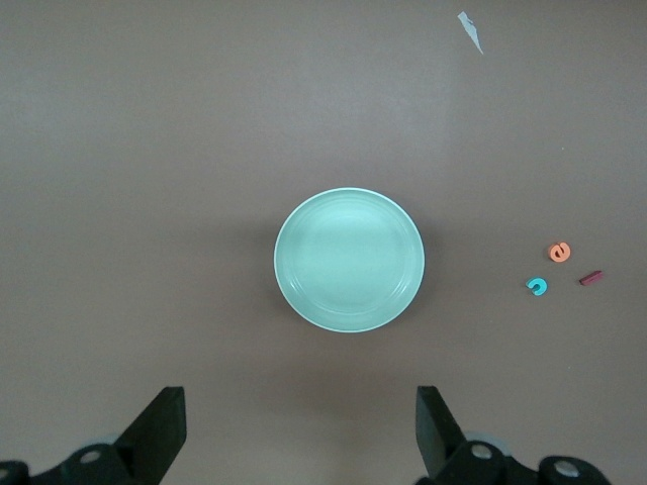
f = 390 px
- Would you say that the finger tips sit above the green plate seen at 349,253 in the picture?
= no
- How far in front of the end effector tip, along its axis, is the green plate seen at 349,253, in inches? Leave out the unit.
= 14.7
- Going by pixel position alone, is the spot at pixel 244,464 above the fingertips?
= no
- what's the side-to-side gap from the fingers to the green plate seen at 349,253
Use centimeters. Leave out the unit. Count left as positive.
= -4.1
